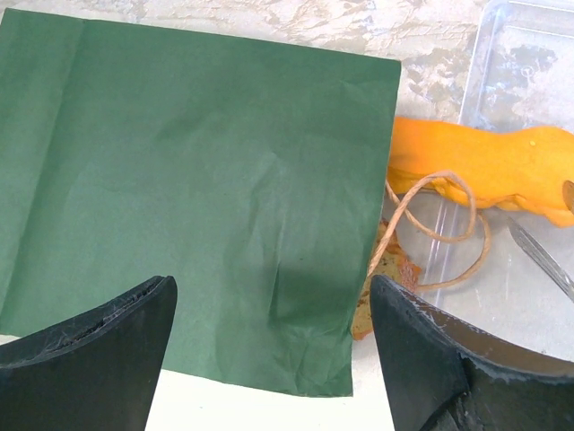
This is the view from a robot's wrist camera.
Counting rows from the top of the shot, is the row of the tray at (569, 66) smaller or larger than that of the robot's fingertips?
The row number is smaller for the tray at (569, 66).
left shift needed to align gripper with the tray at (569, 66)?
No.
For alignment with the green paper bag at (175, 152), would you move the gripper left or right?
Left, I think.
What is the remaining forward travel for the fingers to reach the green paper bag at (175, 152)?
It's 11 cm.
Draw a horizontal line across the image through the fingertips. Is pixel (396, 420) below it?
Yes.
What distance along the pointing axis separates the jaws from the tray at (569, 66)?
I'd say 24 cm.
